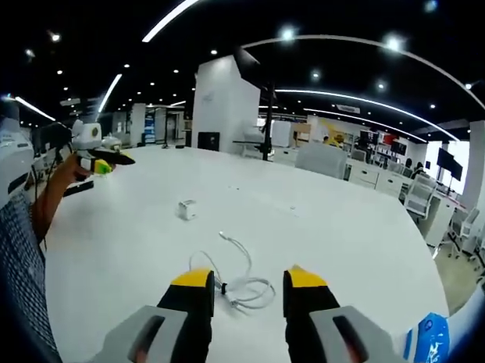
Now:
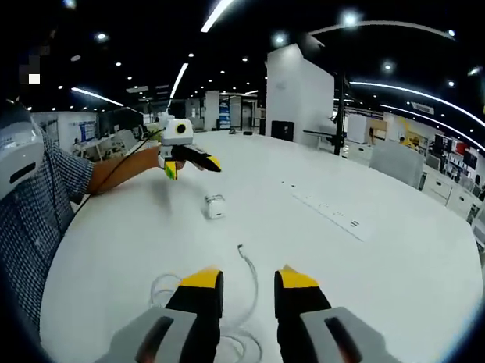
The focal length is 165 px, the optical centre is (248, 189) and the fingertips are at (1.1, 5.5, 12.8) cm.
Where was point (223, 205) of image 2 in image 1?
[195, 207]
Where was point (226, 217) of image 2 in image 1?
[199, 216]
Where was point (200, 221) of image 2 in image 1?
[178, 222]
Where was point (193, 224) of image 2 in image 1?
[175, 225]
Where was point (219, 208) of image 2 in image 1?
[192, 210]
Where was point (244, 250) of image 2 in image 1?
[225, 234]
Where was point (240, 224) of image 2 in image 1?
[212, 219]
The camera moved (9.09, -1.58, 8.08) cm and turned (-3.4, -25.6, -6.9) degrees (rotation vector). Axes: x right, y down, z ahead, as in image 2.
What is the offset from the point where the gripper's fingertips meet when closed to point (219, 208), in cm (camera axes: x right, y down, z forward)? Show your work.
Match in image 1: (192, 210)
Lens distortion: small
Without the rotation = (192, 210) rotated by (3.4, 25.6, 6.9) degrees = (266, 197)
Parallax in x = 266 − 219 = 47 px
Pixels from centre = 266 − 248 = 18 px
Depth = (focal length × move right − pixels from centre × move ahead) / parallax = (165 × 9.09 − 18 × 8.08) / 47 = (1499.85 − 145.44) / 47 = 1354.41 / 47 = 28.8 cm
Right of the camera = (x − centre x) × depth / focal length = (219 − 248) × 28.8 / 165 = -5.1 cm
Down from the camera = (y − centre y) × depth / focal length = (208 − 189) × 28.8 / 165 = 3.3 cm
From the fingertips = (right, down, depth) − fingertips = (-5.1, 3.3, 28.8) − (1.1, 5.5, 12.8) = (-6.2, -2.2, 16.0) cm
Would closing now pinch that exact spot? no
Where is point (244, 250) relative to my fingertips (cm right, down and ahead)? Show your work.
Match in image 1: (225, 234)
Lens distortion: small
Without the rotation = (225, 234) rotated by (3.4, 25.6, 6.9) degrees = (295, 226)
Parallax in x = 295 − 244 = 51 px
Pixels from centre = 295 − 248 = 47 px
Depth = (focal length × move right − pixels from centre × move ahead) / parallax = (165 × 9.09 − 47 × 8.08) / 51 = (1499.85 − 379.76) / 51 = 1120.09 / 51 = 22.0 cm
Right of the camera ≈ -0.6 cm
Down from the camera ≈ 8.6 cm
From the fingertips = (right, down, depth) − fingertips = (-0.6, 8.6, 22.0) − (1.1, 5.5, 12.8) = (-1.7, 3.1, 9.2) cm
Would closing now pinch that exact spot? no
